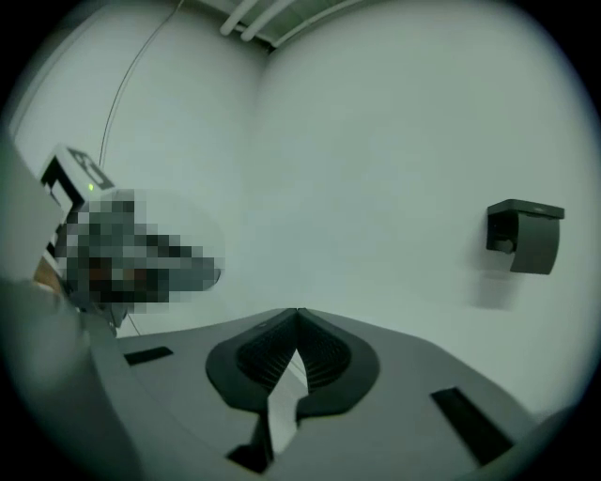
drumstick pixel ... not visible
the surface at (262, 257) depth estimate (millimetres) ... 728
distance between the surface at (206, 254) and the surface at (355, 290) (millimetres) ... 758
